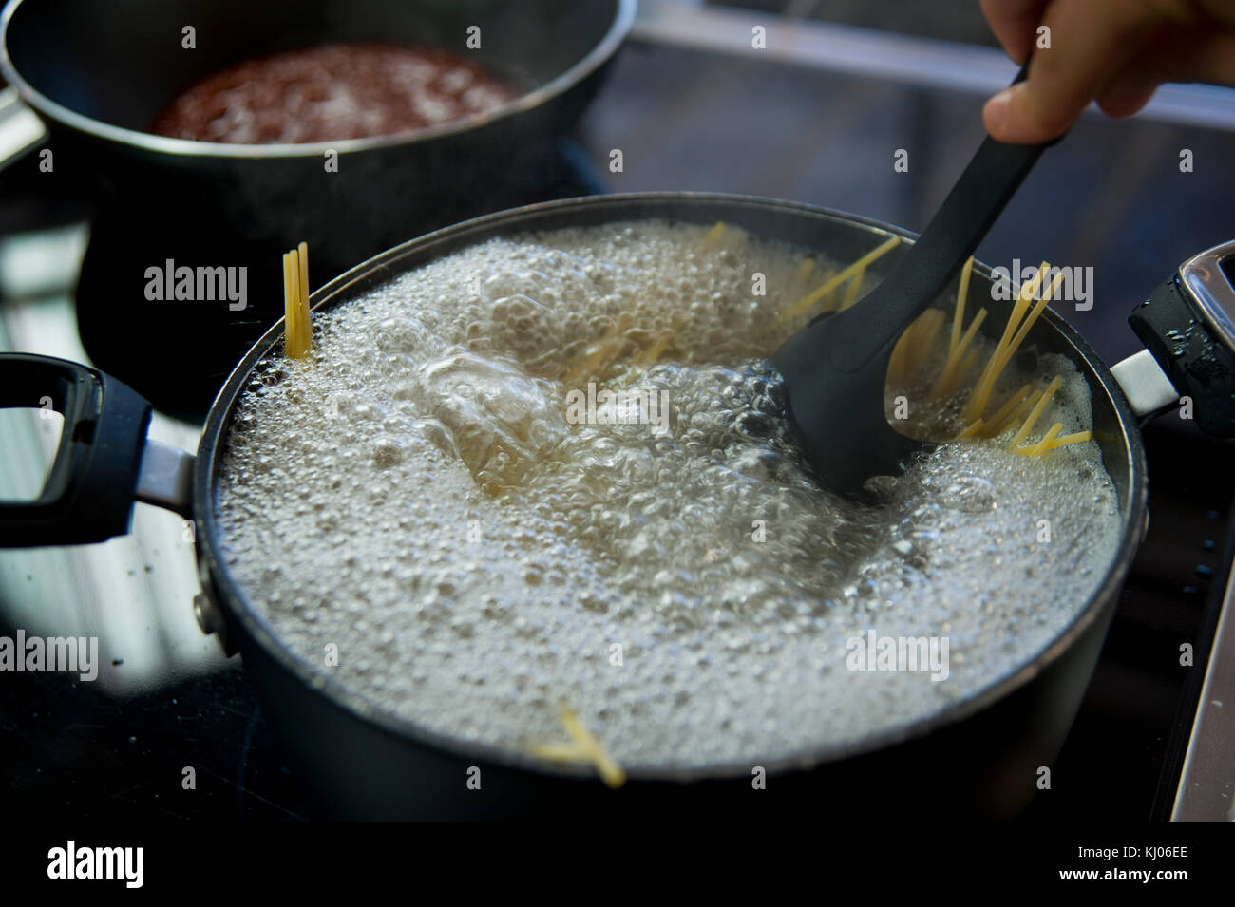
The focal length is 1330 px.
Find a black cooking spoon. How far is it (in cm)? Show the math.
Location: (876, 326)
Opposite edges: (809, 459), (1028, 66)
Span in pixels = √((1028 - 809)² + (459 - 66)²) = 450 px
True span ≈ 13.0 cm
Distance from the camera = focal length · true span / span in pixels = 1330 · 13.0 / 450 = 38.4 cm
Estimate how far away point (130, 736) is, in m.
0.393
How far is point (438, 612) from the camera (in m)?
0.331
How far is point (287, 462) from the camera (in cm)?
36.1
